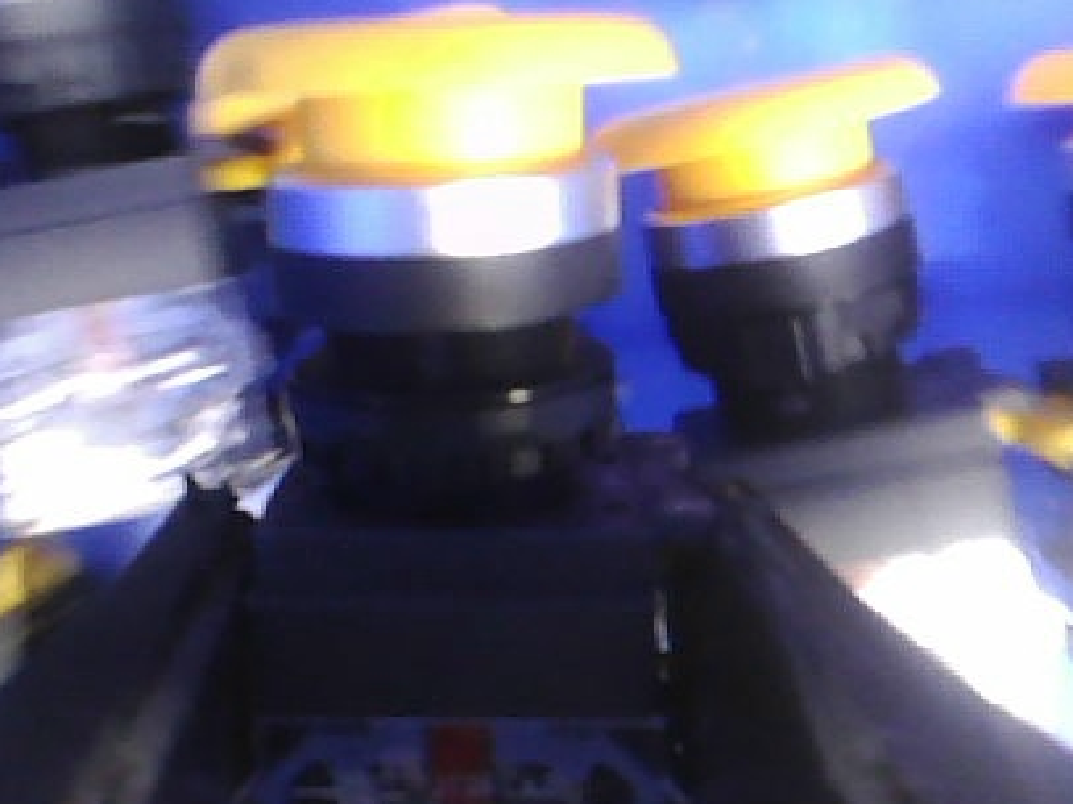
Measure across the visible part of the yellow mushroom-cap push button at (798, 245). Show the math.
Actual span ≈ 3.9 cm
Opposite edges: (759, 84), (841, 422)
Apparent span = √((841 − 759)² + (422 − 84)²) = 348 px
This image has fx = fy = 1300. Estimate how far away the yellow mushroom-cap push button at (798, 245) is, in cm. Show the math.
Distance from the camera = focal length × actual span / apparent span = 1300 × 3.9 / 348 = 14.6 cm
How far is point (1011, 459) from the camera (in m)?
0.148
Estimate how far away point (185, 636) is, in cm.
8.8
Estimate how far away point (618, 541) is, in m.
0.100
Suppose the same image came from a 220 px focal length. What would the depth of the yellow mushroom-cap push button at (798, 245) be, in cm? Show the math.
Distance from the camera = focal length × actual span / apparent span = 220 × 3.9 / 348 = 2.5 cm
